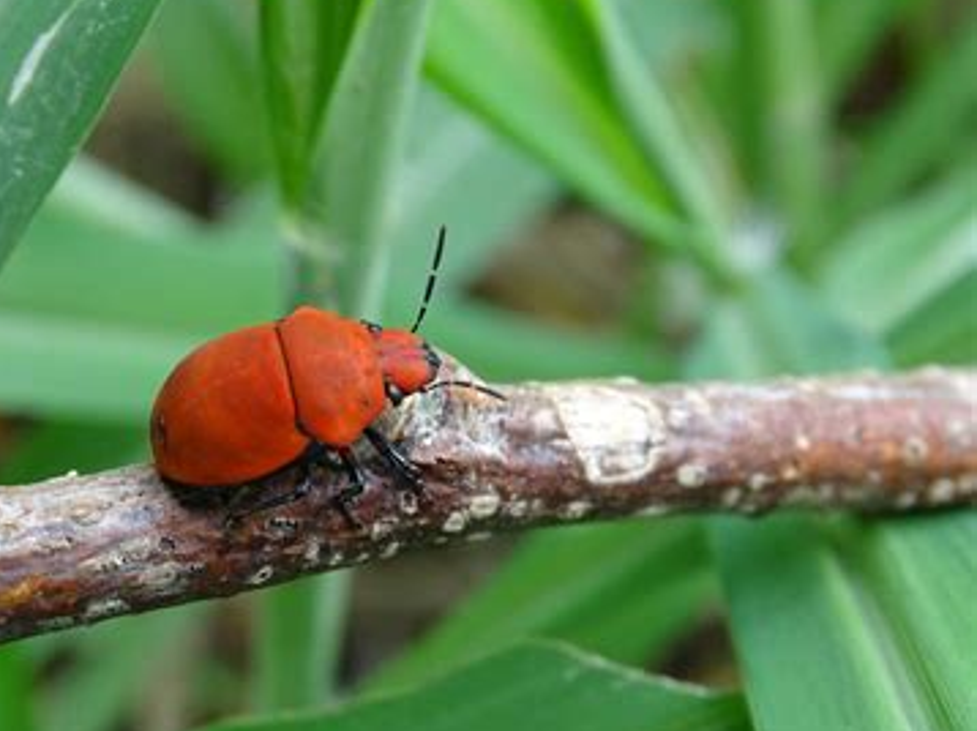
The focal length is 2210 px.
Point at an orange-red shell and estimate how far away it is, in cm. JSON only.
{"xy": [276, 396], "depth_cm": 9.2}
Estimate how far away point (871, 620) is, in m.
0.099
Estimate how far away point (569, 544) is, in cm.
13.8
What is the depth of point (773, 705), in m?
0.094
